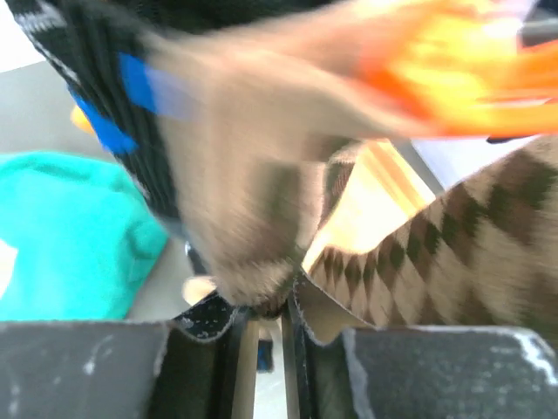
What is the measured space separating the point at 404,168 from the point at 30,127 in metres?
0.450

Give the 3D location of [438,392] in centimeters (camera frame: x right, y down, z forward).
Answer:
(1.4, 1.6, 3.1)

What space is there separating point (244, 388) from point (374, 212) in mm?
387

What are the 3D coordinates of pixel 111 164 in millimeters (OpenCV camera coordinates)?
(-155, -44, 313)

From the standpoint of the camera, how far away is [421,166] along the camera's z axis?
1.617ft

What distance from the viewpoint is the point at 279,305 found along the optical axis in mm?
103

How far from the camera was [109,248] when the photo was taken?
28.1 centimetres

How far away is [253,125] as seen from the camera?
0.207 feet

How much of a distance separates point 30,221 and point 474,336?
1.063 ft

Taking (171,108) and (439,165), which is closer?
(171,108)

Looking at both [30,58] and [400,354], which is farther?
[30,58]

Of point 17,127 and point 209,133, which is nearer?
point 209,133

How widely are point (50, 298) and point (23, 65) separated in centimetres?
32.7

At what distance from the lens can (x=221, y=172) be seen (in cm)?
7.0

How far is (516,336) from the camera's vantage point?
0.035 m

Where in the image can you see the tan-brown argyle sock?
(436, 253)

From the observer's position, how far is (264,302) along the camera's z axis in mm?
99

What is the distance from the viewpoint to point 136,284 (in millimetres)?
310
